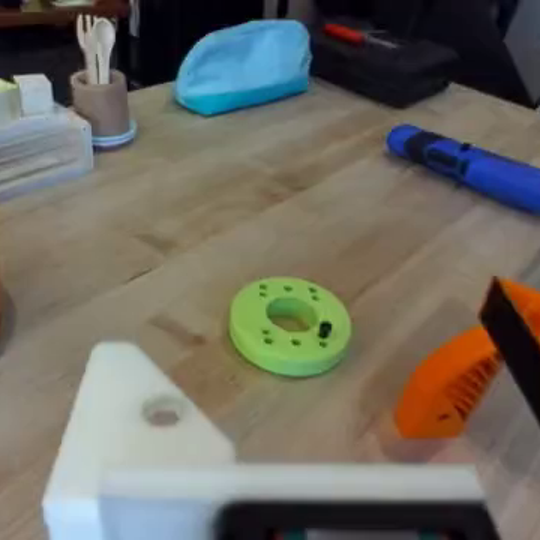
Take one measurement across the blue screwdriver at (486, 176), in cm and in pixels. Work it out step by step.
Real size ≈ 4.5 cm
Opposite edges: (481, 193), (494, 153)
Size in pixels = √((494 - 481)² + (193 - 153)²) = 42 px
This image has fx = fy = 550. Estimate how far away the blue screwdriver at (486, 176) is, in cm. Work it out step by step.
Distance = focal length · real size / size in pixels = 550 · 4.5 / 42 = 58.9 cm
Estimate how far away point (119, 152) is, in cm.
60.7
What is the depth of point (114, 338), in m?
0.386
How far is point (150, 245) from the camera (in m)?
0.477
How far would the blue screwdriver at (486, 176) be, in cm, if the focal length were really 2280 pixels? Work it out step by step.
Distance = focal length · real size / size in pixels = 2280 · 4.5 / 42 = 244.3 cm
